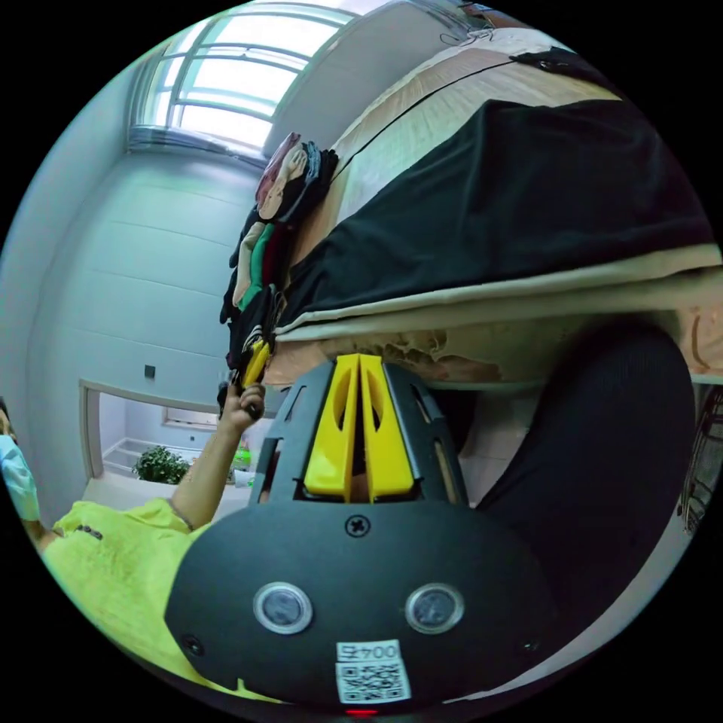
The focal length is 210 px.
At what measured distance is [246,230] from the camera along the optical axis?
1.05m

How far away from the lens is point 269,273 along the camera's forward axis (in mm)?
1012

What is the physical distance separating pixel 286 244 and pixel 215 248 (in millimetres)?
1628

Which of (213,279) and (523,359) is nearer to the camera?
(523,359)

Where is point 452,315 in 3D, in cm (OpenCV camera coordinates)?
(10.4, -6.3, 23.4)

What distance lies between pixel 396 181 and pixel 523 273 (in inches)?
14.72

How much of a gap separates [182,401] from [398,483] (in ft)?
8.10

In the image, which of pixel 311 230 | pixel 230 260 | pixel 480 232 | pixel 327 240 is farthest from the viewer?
pixel 230 260

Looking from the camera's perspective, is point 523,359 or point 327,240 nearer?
point 523,359

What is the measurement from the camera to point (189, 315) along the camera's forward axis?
1733 mm

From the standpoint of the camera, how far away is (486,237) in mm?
185

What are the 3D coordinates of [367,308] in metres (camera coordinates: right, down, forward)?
(0.004, -0.093, 0.317)

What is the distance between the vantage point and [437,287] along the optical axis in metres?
0.22

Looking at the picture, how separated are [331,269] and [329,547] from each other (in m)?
0.55

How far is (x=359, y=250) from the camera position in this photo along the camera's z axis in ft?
1.32

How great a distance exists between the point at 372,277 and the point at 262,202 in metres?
1.05

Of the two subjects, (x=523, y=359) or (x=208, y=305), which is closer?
(x=523, y=359)

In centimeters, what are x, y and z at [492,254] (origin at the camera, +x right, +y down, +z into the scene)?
(13.0, -11.6, 17.4)

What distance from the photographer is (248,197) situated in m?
2.01

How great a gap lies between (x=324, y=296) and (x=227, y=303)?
4.041ft

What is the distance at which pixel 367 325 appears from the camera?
34.6 centimetres

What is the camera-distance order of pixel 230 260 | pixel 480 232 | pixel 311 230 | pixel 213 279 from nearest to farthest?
pixel 480 232
pixel 311 230
pixel 230 260
pixel 213 279

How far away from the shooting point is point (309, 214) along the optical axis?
976mm
